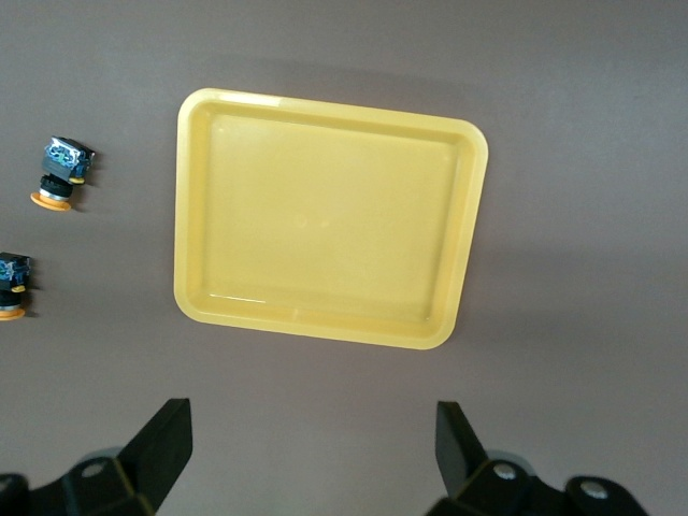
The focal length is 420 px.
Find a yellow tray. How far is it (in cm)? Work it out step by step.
Position in the image: (311, 323)
Opposite edges: (175, 201), (471, 239)
Apparent span = sqrt((471 - 175)^2 + (239 - 201)^2) = 298 px
Actual span ≈ 33.3 cm
Distance = focal length * actual span / apparent span = 420 * 33.3 / 298 = 46.9 cm
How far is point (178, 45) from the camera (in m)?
0.451
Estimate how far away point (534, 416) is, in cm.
54.4
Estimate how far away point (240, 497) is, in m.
0.589
